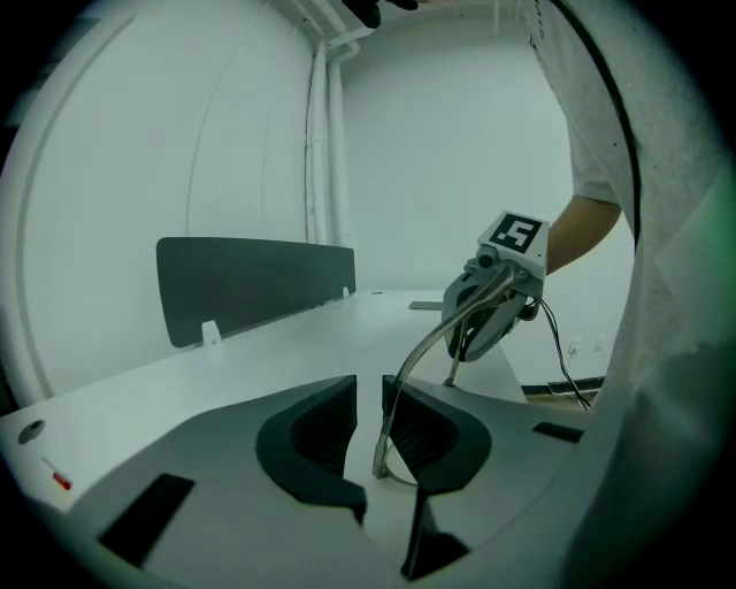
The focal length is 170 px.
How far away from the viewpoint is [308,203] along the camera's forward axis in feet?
2.552

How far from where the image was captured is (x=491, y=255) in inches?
7.39

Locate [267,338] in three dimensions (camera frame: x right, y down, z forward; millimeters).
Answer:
(-250, 110, 383)

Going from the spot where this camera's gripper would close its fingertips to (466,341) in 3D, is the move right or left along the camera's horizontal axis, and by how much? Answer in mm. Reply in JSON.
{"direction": "right", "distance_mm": 95}

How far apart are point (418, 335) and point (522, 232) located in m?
0.280

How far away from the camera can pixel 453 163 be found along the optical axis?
800mm

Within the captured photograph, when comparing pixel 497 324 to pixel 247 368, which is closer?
pixel 497 324

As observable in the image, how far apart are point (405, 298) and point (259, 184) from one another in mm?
786

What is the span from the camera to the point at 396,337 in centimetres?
37.1

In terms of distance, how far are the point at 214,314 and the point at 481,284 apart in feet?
1.788

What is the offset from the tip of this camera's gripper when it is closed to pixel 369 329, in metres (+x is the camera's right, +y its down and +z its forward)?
(-0.008, 0.036, 0.321)

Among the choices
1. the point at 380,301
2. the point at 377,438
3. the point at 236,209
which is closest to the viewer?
the point at 377,438

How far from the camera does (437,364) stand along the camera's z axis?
257 mm

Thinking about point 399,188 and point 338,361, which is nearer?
point 338,361

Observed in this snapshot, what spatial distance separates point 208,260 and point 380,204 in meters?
0.895

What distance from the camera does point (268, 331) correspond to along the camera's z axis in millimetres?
431

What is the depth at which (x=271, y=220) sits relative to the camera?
62.5 centimetres

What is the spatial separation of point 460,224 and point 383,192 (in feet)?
1.573

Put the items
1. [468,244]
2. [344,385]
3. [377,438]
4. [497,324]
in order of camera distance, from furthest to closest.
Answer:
[468,244]
[497,324]
[377,438]
[344,385]

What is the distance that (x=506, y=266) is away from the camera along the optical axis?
0.597ft

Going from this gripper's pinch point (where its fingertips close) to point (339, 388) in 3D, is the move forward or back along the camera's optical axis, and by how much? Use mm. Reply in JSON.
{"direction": "back", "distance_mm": 28}

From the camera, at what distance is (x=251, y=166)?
0.502 m

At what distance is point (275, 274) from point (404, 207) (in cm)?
77.9

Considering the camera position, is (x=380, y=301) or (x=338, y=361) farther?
(x=380, y=301)

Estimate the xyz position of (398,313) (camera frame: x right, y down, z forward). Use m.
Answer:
(0.094, 0.064, 0.561)

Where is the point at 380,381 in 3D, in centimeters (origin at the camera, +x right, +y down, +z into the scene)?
(1.4, 12.0, 22.4)

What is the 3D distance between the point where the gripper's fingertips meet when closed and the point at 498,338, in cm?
14.4
